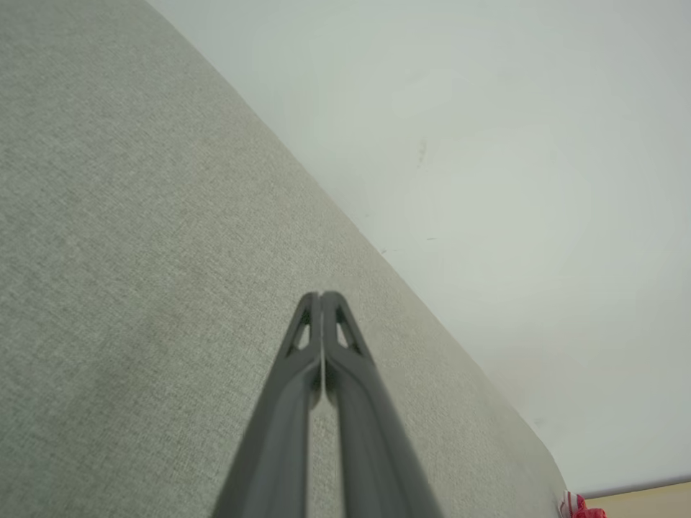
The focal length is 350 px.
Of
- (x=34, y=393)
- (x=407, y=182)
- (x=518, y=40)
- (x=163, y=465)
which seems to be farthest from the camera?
(x=407, y=182)

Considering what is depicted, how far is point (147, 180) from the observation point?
19.2cm

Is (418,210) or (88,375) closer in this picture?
(88,375)

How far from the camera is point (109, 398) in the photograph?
0.412ft

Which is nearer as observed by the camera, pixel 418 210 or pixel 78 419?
pixel 78 419

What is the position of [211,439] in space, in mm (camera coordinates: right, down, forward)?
(-58, 79, 149)

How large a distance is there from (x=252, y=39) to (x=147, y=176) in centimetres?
34.5

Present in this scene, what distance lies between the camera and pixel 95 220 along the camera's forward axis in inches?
6.10

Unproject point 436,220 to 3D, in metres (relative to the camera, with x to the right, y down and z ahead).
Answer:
(0.139, -0.059, 0.564)

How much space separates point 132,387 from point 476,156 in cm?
49.5

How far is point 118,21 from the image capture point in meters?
0.254

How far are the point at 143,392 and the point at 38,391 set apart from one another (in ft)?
0.119

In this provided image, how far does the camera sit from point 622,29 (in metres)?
0.409

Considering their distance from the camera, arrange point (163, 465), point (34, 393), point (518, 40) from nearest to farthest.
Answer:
point (34, 393) → point (163, 465) → point (518, 40)

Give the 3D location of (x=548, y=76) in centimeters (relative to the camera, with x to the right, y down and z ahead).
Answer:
(24.8, -22.3, 44.5)

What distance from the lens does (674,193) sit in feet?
1.660

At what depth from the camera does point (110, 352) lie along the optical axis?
134 millimetres

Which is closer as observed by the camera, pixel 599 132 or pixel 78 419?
pixel 78 419

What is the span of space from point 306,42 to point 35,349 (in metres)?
0.456

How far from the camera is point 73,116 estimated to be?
17.1 centimetres

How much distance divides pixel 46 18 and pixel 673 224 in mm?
744

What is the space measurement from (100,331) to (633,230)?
66.1 centimetres

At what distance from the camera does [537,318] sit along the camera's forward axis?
671 mm
